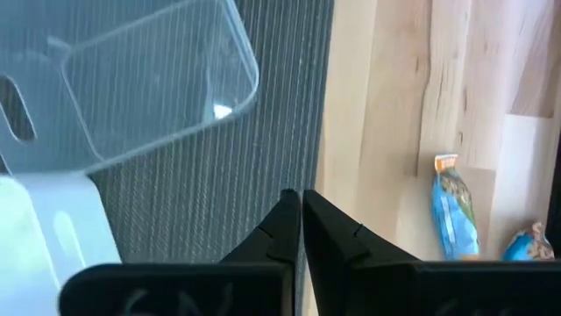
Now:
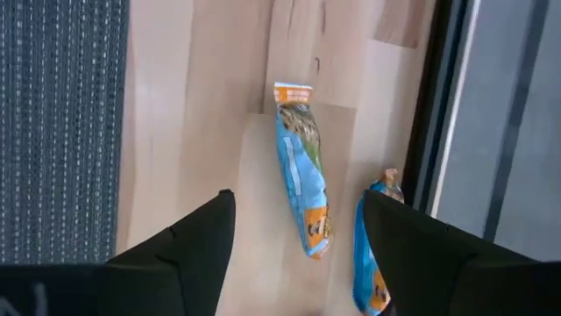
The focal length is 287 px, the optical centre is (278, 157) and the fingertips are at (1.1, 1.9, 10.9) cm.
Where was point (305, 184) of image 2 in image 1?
[459, 234]
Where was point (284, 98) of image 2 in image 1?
[440, 167]
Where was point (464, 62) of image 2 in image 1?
out of view
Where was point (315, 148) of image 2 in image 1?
[469, 206]
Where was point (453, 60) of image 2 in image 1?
out of view
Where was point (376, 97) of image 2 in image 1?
[515, 160]
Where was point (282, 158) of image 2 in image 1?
[437, 212]
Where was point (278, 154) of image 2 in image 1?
[431, 209]
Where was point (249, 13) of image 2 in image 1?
[406, 103]
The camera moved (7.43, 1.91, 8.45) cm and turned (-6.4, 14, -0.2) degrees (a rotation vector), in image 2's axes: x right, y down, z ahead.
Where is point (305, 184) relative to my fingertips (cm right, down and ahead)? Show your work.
Same point in image 1: (459, 234)
Lens distortion: small
Corrected for the turn = (459, 234) rotated by (6.4, -14, 0.2) degrees = (370, 194)
Parallax in x = 370 - 305 = 65 px
Pixels from centre = 370 - 278 = 92 px
Depth = (focal length × move right - pixels from centre × move ahead) / parallax = (287 × 7.43 - 92 × 8.45) / 65 = (2132.41 - 777.4) / 65 = 1355.01 / 65 = 20.8 cm
Right of the camera = (x - centre x) × depth / focal length = (305 - 278) × 20.8 / 287 = 2.0 cm
Down from the camera = (y - centre y) × depth / focal length = (184 - 157) × 20.8 / 287 = 2.0 cm
Offset = (right, down, depth) - fingertips = (2.0, 2.0, 20.8) - (1.1, 1.9, 10.9) = (0.9, 0.1, 9.9) cm
Between the fingers? no
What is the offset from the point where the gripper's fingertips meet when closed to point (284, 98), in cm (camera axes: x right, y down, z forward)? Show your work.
Same point in image 1: (440, 167)
Lens distortion: small
Corrected for the turn = (440, 167) rotated by (6.4, -14, 0.2) degrees = (357, 136)
Parallax in x = 357 - 284 = 73 px
Pixels from centre = 357 - 278 = 79 px
Depth = (focal length × move right - pixels from centre × move ahead) / parallax = (287 × 7.43 - 79 × 8.45) / 73 = (2132.41 - 667.55) / 73 = 1464.86 / 73 = 20.1 cm
Right of the camera = (x - centre x) × depth / focal length = (284 - 278) × 20.1 / 287 = 0.4 cm
Down from the camera = (y - centre y) × depth / focal length = (98 - 157) × 20.1 / 287 = -4.1 cm
Offset = (right, down, depth) - fingertips = (0.4, -4.1, 20.1) - (1.1, 1.9, 10.9) = (-0.7, -6.0, 9.2) cm
Between the fingers? no
